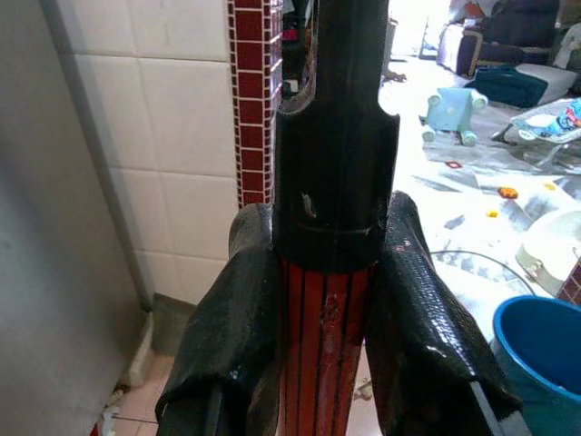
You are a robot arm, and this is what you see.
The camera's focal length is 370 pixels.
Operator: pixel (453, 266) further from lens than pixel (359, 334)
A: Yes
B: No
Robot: A
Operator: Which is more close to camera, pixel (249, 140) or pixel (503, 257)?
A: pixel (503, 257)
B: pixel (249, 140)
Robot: B
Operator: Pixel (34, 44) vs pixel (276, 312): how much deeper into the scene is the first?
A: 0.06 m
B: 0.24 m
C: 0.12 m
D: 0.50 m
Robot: D
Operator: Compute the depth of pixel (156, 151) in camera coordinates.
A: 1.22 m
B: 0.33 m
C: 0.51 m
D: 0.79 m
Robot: D
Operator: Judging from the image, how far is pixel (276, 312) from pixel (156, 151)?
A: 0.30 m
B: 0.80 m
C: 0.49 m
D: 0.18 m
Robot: B
